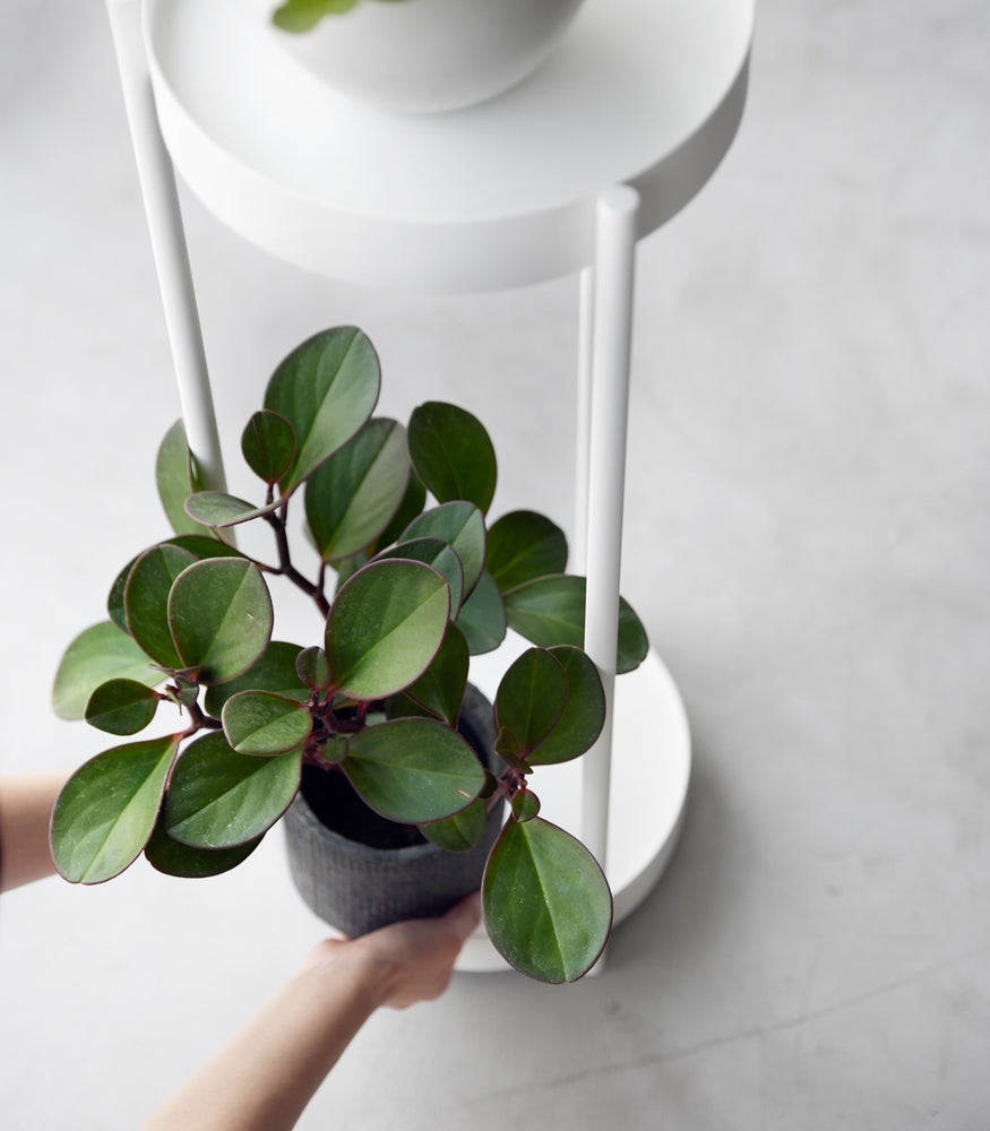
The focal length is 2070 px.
[request] Camera distance of the potted plant located at <350, 671>?
[reply] about 102.5 cm
[request] How far is the round white bottom shelf located at <630, 786> located from the potted plant located at <350, 671>?
[reply] about 39.2 cm
[request] How much farther from the viewer is the dark gray pot located at <385, 872> than the white metal rod located at <610, 480>?
[reply] about 19.3 cm
[request] Tell me the distance from the viewpoint to the round white bottom shelf located at <630, 786>.
[reply] about 137.0 cm
[request] What's the camera's distance to the green leaf located at <324, 396>?
[reply] about 108.8 cm
[request] The spot at pixel <35, 790> nearer to the lens than the spot at pixel <509, 121>? Return a boolean.
[reply] false
